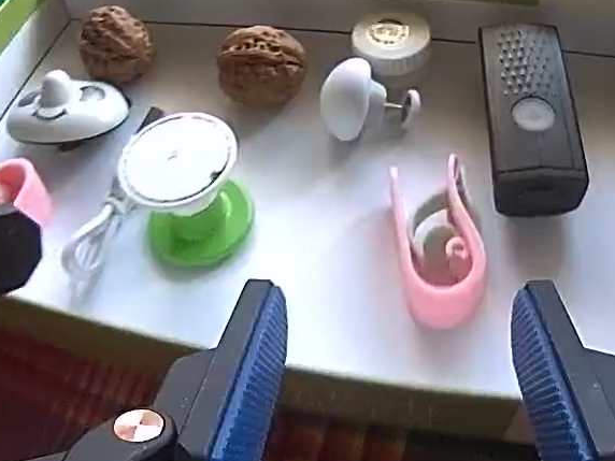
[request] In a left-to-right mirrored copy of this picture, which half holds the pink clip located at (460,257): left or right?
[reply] Left
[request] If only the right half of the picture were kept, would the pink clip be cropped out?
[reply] No
